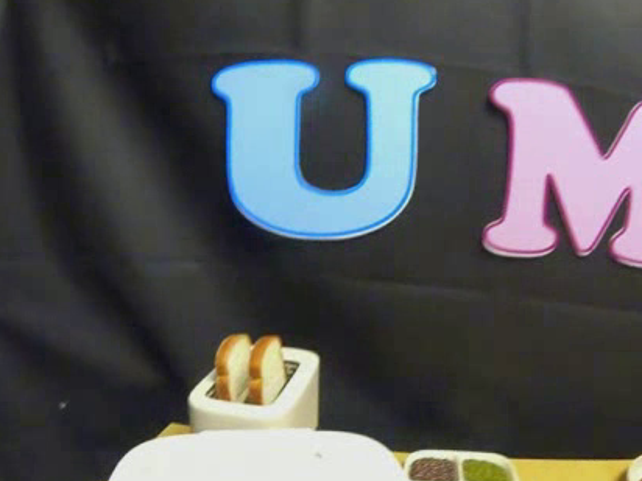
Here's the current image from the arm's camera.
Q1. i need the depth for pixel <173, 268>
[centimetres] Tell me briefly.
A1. The camera is 74.6 centimetres from pixel <173, 268>.

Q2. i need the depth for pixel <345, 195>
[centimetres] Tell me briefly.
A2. The camera is 70.9 centimetres from pixel <345, 195>.

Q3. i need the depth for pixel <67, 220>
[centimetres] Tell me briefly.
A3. The camera is 75.1 centimetres from pixel <67, 220>.

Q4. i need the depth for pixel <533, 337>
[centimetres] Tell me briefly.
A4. The camera is 69.4 centimetres from pixel <533, 337>.

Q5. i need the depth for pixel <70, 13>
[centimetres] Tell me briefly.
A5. The camera is 72.3 centimetres from pixel <70, 13>.

